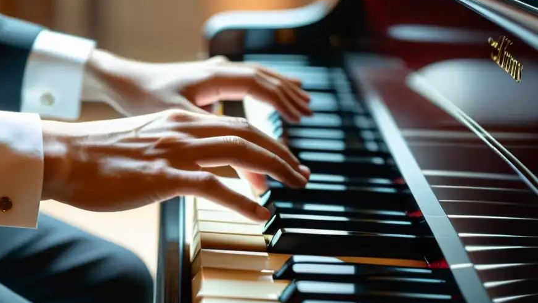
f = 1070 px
Along the camera's viewing axis, the shirt cuff at (7, 168) is 65 centimetres out.
